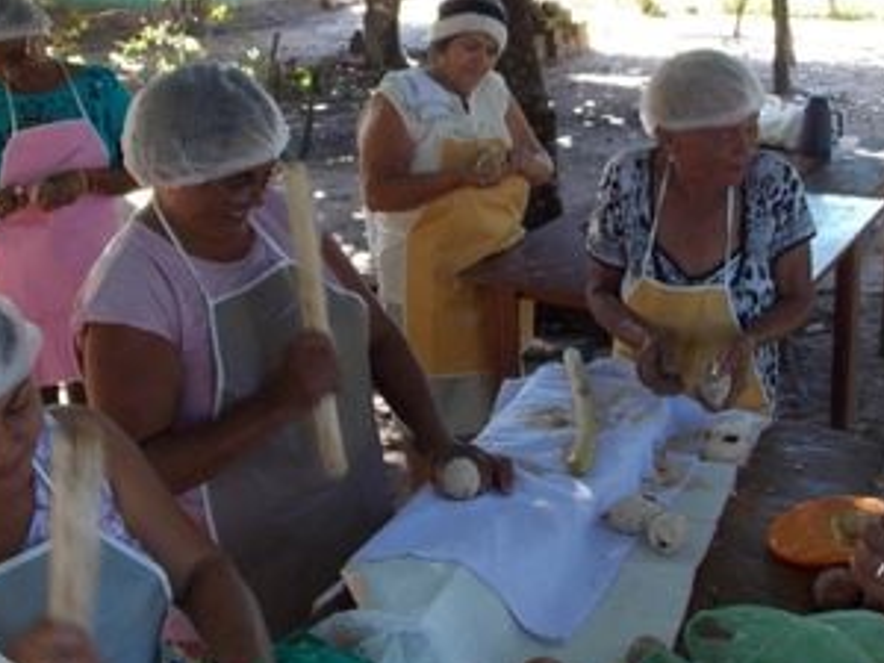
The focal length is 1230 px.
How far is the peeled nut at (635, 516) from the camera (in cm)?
241.8
